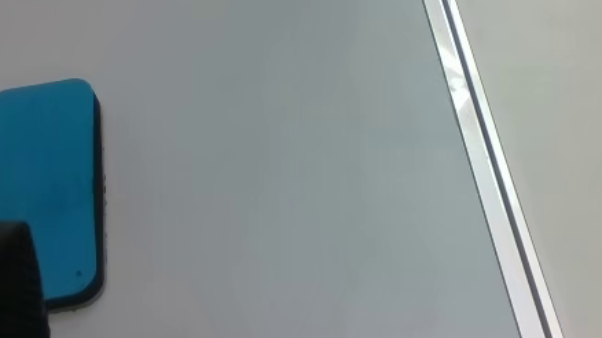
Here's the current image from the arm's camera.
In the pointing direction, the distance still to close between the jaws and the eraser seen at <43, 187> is 25.4 centimeters.
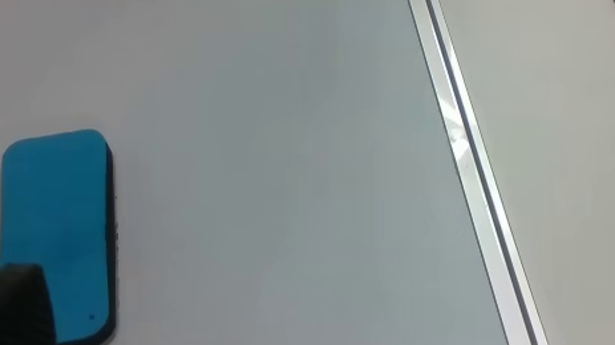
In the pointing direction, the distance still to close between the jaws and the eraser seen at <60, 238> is 25.1 centimeters.
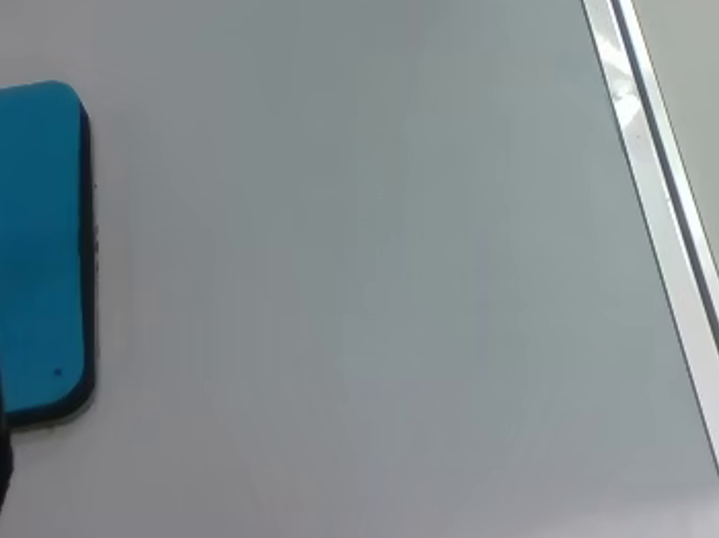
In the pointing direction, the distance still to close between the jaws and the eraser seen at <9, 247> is 25.1 centimeters.
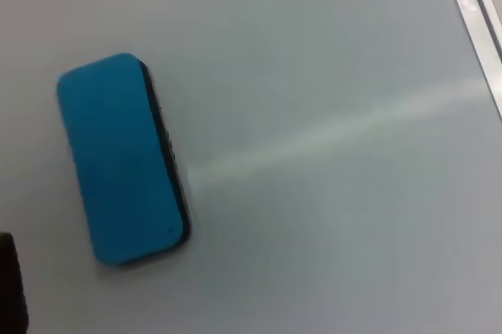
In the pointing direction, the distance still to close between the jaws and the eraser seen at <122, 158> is 23.6 centimeters.
